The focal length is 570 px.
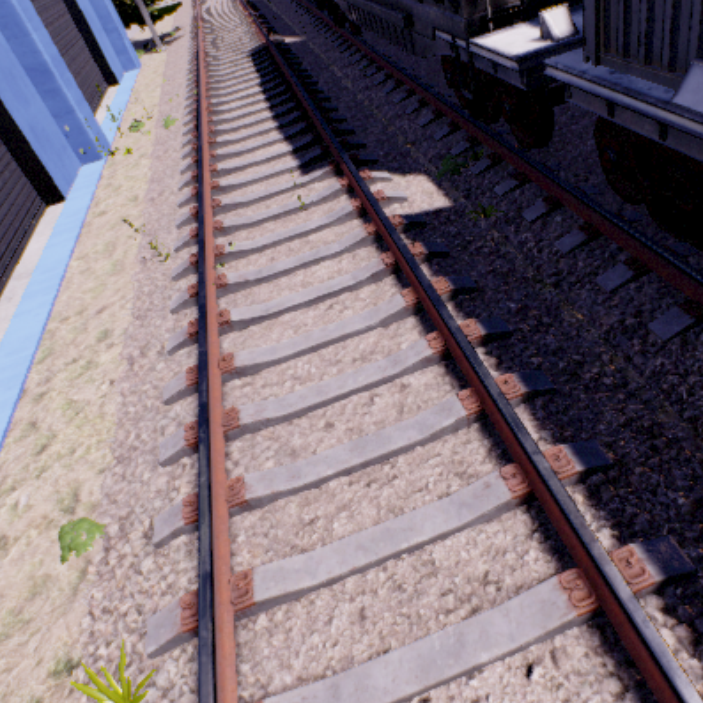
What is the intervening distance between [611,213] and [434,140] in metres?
4.00

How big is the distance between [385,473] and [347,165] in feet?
16.3

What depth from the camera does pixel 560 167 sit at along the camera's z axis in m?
6.61

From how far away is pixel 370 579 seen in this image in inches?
135

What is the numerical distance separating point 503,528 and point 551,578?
485 mm

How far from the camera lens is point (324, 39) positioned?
16323 millimetres

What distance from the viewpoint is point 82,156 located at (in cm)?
1234

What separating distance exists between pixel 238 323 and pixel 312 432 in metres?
1.81

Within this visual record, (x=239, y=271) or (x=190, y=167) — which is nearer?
(x=239, y=271)

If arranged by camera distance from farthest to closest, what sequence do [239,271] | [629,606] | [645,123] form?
1. [239,271]
2. [645,123]
3. [629,606]

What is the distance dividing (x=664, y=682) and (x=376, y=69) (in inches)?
482

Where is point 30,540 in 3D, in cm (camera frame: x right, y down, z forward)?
(-242, 145, 466)

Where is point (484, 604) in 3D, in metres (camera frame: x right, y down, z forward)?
(0.75, 1.41, 3.12)

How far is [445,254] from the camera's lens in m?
5.86

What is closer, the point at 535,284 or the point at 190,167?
the point at 535,284

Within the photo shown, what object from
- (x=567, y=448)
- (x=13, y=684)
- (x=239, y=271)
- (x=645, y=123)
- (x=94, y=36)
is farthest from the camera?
(x=94, y=36)

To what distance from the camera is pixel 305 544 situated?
3.77m

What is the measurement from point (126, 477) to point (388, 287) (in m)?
2.90

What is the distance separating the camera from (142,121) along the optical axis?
47.3 ft

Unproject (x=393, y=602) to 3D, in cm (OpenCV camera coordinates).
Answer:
(26, 145, 329)

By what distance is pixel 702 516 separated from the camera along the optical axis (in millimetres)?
3132

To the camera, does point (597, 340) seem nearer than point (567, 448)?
No

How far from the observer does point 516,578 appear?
3.16 metres
